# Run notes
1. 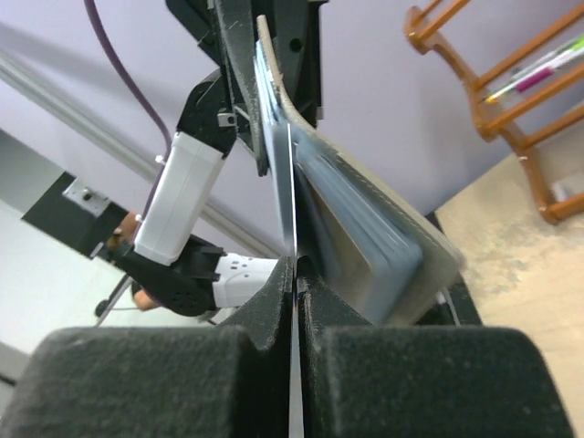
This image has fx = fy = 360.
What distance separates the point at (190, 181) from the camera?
Approximately 401 mm

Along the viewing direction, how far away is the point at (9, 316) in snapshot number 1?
Approximately 2231 mm

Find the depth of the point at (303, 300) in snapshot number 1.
Approximately 95 mm

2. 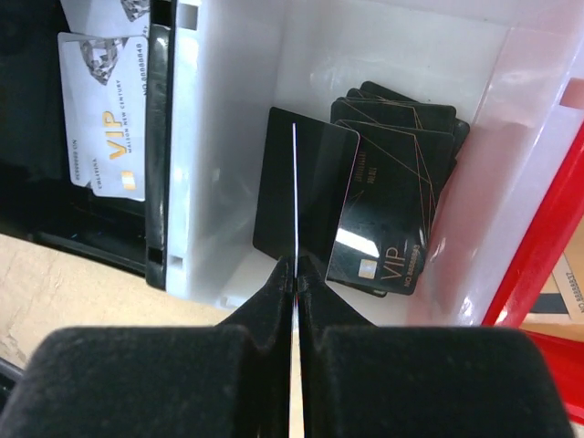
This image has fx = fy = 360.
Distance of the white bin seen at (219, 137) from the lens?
Approximately 136 mm

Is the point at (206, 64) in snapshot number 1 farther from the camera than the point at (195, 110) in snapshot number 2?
Yes

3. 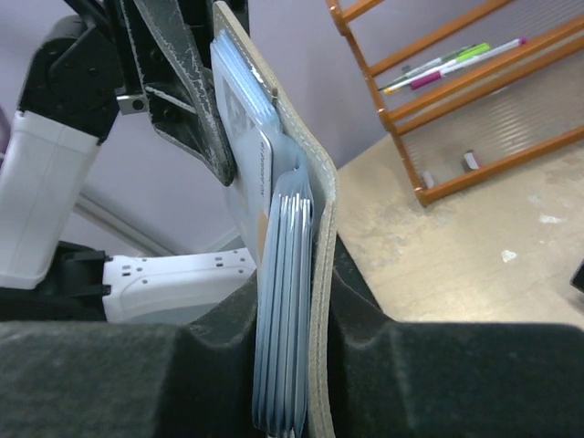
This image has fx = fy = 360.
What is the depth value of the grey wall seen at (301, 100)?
Approximately 654 mm

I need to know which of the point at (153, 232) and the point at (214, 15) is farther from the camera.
The point at (153, 232)

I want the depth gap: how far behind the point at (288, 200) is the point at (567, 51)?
Approximately 483 mm

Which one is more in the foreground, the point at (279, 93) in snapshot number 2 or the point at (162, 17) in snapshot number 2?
The point at (162, 17) in snapshot number 2

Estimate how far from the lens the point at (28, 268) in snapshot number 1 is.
Approximately 2438 mm

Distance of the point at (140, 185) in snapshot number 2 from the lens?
Approximately 210 mm

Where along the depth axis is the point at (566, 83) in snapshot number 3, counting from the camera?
Approximately 549 mm

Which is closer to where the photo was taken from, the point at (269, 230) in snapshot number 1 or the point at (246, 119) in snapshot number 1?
The point at (246, 119) in snapshot number 1

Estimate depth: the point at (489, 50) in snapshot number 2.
Approximately 152 mm

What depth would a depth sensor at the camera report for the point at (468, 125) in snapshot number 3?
Approximately 604 mm

